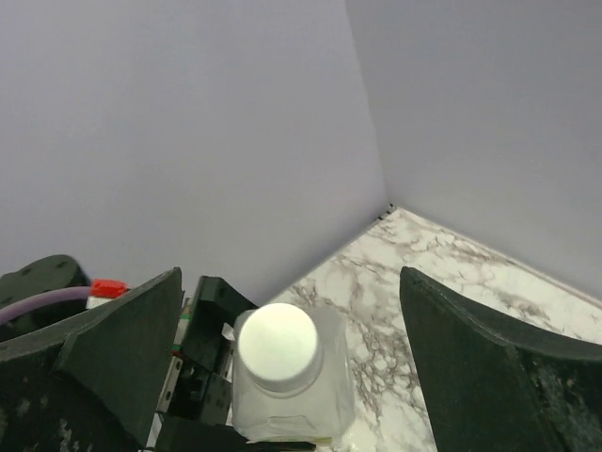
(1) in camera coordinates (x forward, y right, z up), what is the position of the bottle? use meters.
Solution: (0.172, -0.006, -0.070)
